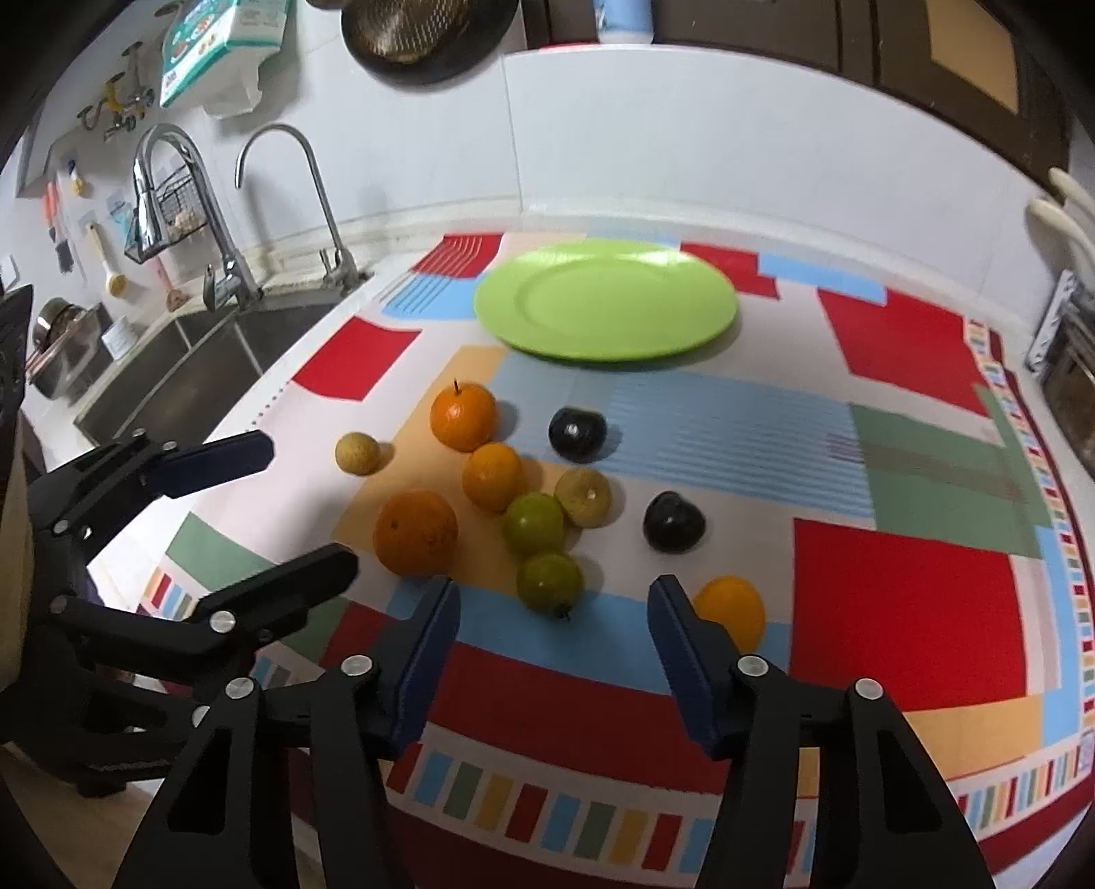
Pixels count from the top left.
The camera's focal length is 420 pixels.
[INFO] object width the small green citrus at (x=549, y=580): 2.7 cm
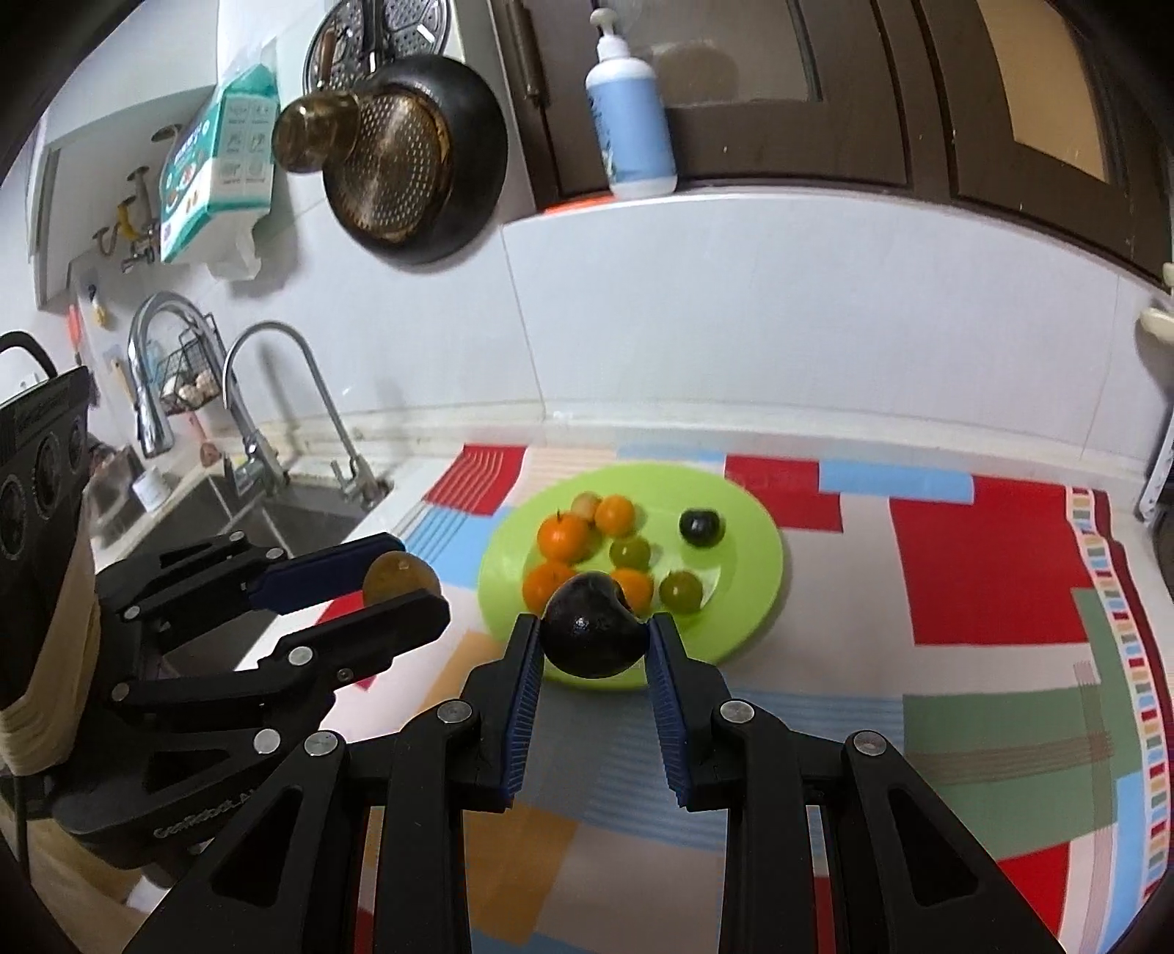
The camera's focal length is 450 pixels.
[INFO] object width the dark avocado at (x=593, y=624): 2.5 cm
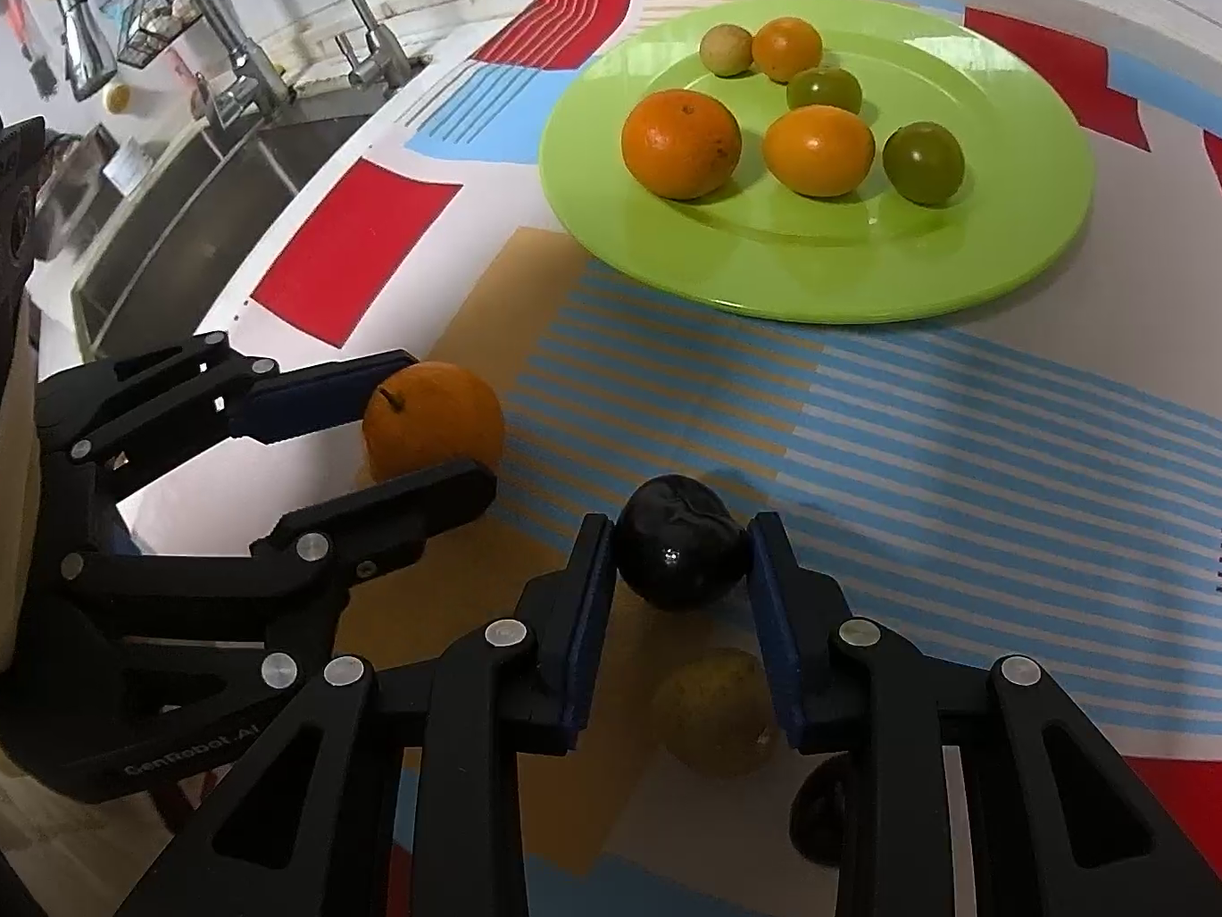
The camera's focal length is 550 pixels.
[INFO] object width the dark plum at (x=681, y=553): 2.9 cm
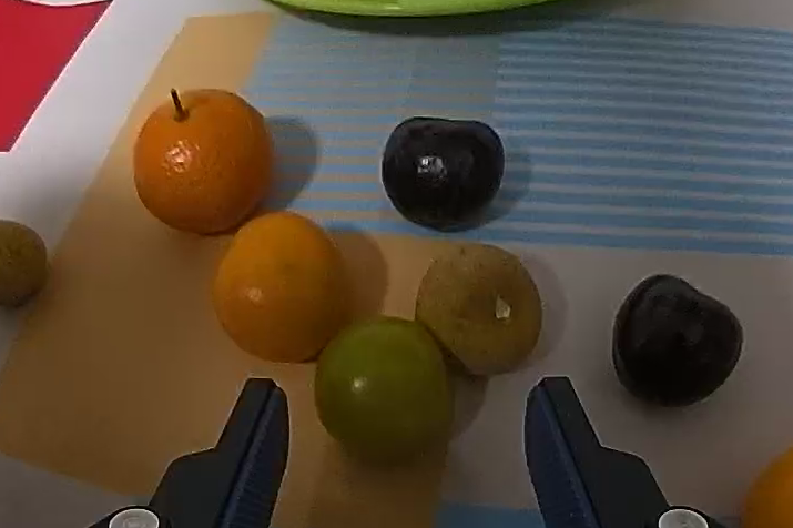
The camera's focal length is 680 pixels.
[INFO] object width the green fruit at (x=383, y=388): 2.8 cm
